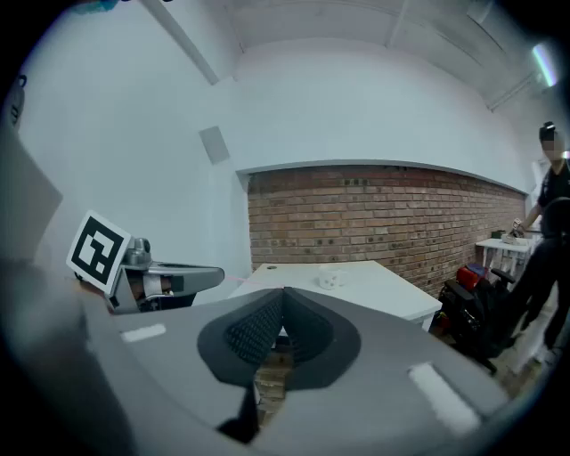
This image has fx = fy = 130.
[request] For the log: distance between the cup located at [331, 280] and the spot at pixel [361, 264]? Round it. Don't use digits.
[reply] Forty-three centimetres
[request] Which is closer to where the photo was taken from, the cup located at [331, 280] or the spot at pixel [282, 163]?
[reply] The cup located at [331, 280]
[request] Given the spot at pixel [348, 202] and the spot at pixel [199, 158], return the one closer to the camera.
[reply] The spot at pixel [199, 158]
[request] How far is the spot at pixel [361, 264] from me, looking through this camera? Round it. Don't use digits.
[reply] Eighty-three centimetres
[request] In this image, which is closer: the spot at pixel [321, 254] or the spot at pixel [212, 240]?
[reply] The spot at pixel [212, 240]
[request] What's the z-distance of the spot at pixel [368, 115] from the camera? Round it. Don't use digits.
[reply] Seventy centimetres
